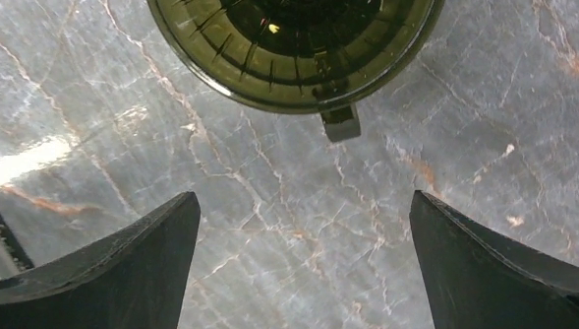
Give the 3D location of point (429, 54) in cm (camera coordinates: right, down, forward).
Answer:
(7.5, -5.9, 22.3)

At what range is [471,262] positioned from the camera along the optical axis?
9.3cm

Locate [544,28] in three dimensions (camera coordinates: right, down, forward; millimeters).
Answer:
(133, -71, 212)

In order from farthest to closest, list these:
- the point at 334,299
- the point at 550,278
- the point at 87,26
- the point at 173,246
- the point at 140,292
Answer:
the point at 334,299 > the point at 87,26 > the point at 173,246 > the point at 140,292 > the point at 550,278

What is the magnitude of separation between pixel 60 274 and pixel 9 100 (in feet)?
0.741

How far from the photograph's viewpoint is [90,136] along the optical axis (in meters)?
0.264

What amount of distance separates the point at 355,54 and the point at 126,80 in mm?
148

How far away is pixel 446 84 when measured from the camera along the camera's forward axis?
0.749ft

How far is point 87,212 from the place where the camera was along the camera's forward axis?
0.938 ft

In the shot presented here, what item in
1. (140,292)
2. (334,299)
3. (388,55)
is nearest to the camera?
(140,292)

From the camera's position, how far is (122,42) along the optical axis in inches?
9.43

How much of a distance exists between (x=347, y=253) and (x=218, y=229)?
85mm

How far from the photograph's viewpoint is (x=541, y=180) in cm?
24.3

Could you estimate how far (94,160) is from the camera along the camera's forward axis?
0.270 m

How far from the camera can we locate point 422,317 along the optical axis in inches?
11.41

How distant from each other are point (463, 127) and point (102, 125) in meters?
0.214

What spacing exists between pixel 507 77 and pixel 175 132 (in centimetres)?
19.2

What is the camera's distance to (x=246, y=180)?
26.4 cm

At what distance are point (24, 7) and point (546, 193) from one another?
31.9cm

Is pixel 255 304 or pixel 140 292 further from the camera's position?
pixel 255 304

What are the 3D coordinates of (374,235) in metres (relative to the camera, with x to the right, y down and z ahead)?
(0.054, 0.045, 0.270)

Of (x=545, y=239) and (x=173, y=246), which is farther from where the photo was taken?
(x=545, y=239)
